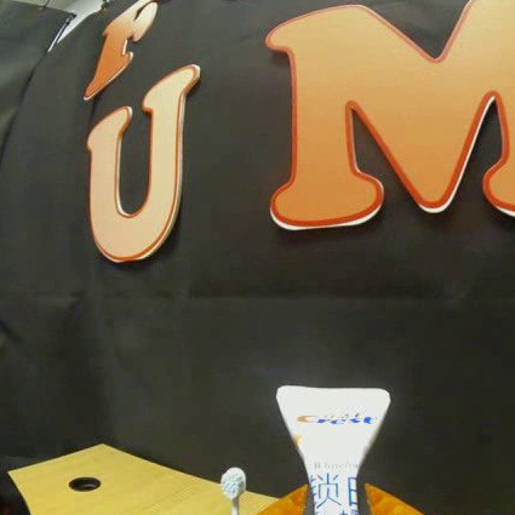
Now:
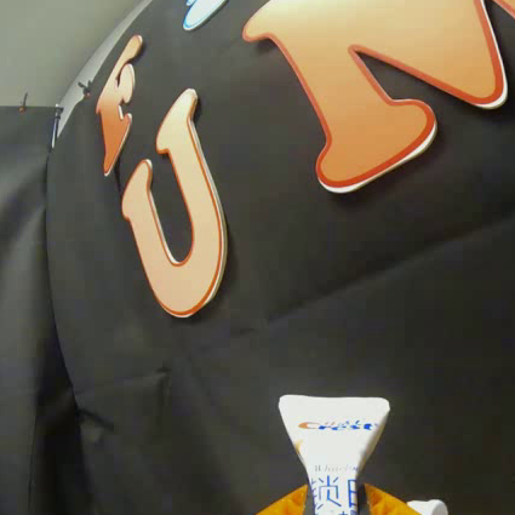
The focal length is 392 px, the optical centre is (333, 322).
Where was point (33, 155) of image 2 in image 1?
[27, 56]
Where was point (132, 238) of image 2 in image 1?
[88, 169]
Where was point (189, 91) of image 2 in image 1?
[194, 67]
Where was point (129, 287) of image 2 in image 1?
[68, 210]
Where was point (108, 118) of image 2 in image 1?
[111, 45]
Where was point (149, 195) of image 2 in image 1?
[119, 142]
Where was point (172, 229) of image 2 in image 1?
[129, 183]
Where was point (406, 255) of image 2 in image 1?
[312, 293]
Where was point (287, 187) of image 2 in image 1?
[243, 198]
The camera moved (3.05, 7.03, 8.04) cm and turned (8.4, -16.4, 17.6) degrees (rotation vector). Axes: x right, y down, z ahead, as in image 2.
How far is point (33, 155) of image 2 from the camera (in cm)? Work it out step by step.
Same point in image 1: (27, 56)
Lens distortion: too large to triangulate
Depth: about 73.7 cm
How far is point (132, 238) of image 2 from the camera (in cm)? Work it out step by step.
Same point in image 1: (88, 169)
Lens distortion: too large to triangulate
Depth: about 58.2 cm
